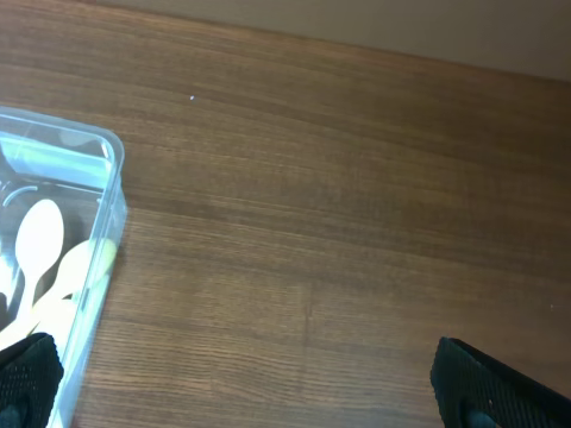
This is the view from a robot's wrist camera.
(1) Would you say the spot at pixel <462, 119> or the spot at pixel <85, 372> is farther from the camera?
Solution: the spot at pixel <462, 119>
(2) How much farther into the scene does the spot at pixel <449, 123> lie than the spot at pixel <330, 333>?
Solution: 4.5 inches
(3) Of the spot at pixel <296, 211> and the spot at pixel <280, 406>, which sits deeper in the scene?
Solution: the spot at pixel <296, 211>
